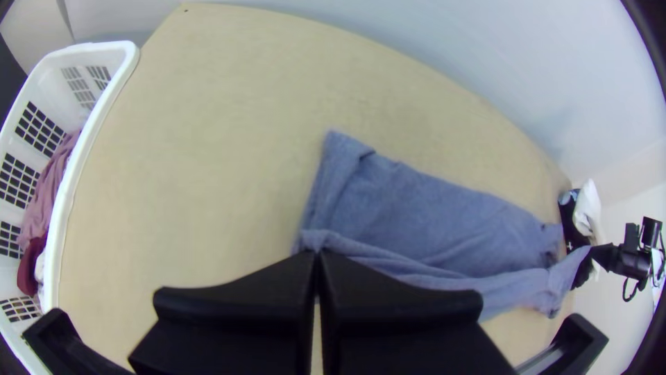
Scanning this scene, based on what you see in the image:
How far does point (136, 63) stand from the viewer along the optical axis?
21.8 centimetres

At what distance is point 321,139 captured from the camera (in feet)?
0.831

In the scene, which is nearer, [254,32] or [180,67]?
[180,67]

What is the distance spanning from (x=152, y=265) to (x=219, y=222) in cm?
8.0

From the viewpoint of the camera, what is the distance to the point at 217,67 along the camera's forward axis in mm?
247

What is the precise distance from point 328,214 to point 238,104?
0.153 meters

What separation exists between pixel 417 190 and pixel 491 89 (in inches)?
14.14

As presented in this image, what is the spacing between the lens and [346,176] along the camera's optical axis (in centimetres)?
22.2

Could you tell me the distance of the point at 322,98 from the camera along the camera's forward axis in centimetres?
26.9

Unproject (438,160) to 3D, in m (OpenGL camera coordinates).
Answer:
(0.164, 0.043, -0.291)

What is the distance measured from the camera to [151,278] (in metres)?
0.174

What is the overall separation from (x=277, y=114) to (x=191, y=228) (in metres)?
0.147

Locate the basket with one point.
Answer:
(87, 144)

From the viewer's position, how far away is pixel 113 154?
0.623 ft

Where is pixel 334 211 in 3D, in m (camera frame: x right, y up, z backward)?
(0.017, -0.017, -0.215)

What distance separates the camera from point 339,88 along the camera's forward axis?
27.9 cm

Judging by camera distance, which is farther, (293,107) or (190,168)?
(293,107)

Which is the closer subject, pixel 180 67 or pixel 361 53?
pixel 180 67
